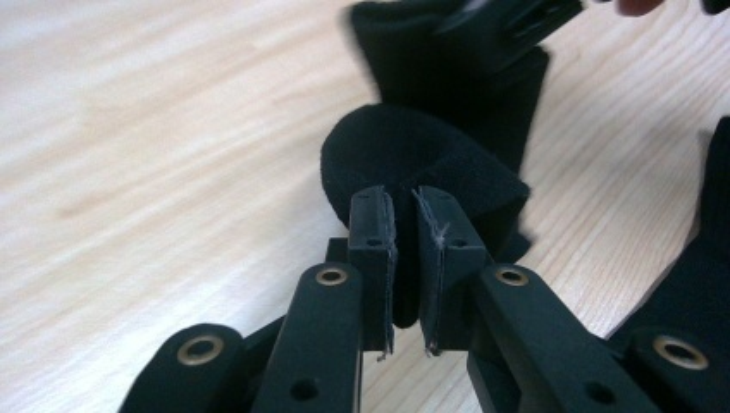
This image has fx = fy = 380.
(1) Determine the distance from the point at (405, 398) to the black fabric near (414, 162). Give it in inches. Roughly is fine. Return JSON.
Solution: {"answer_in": 3}
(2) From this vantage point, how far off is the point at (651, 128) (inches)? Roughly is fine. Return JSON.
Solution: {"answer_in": 9}
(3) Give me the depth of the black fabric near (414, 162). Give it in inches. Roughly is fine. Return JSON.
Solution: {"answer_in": 5}
